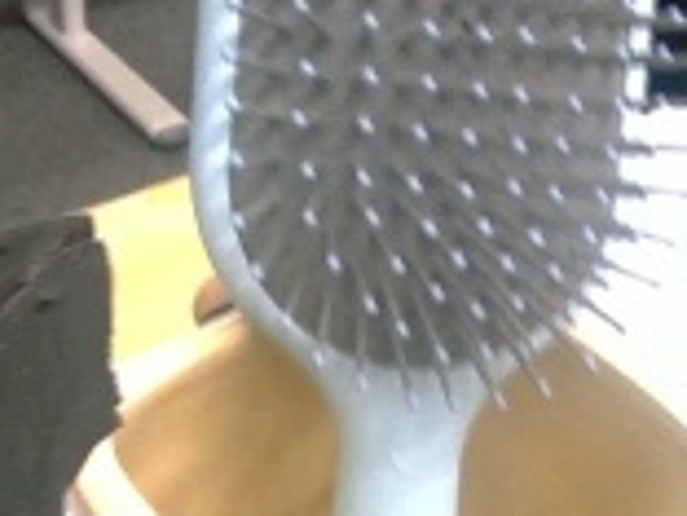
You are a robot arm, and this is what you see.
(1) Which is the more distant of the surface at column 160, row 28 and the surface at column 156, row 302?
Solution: surface at column 160, row 28
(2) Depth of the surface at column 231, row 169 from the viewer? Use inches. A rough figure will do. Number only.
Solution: 5
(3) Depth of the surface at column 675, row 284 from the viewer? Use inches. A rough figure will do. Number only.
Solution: 14
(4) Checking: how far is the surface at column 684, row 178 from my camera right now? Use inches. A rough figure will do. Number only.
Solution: 16
